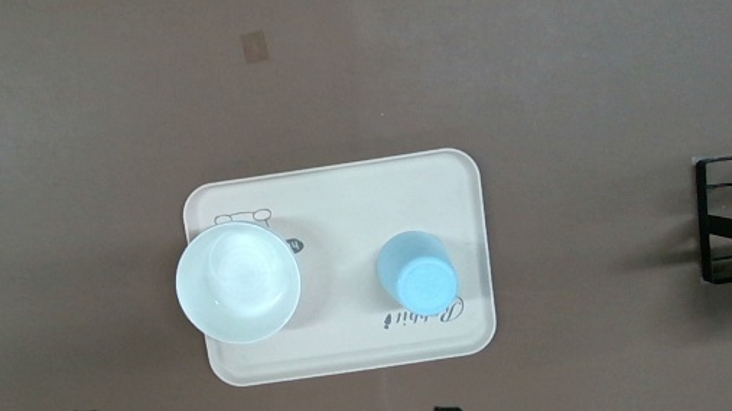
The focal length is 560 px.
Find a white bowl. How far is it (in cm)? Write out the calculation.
Position in the image: (237, 277)
Opposite edges: (176, 282), (299, 282)
Apparent span = 299 − 176 = 123 px
Physical span ≈ 11.9 cm
Depth = focal length × physical span ÷ apparent span = 560 × 11.9 ÷ 123 = 54.2 cm
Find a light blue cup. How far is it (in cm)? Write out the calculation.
Position in the image: (417, 274)
Opposite edges: (387, 289), (448, 259)
Apparent span = √((448 − 387)² + (289 − 259)²) = 68 px
Physical span ≈ 6.3 cm
Depth = focal length × physical span ÷ apparent span = 560 × 6.3 ÷ 68 = 51.9 cm
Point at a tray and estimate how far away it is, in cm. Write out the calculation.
Position in the image: (334, 212)
Opposite edges: (327, 167), (357, 370)
Apparent span = √((357 − 327)² + (370 − 167)²) = 205 px
Physical span ≈ 21.9 cm
Depth = focal length × physical span ÷ apparent span = 560 × 21.9 ÷ 205 = 59.8 cm
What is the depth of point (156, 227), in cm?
58.6
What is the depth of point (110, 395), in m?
0.61
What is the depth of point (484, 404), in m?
0.60
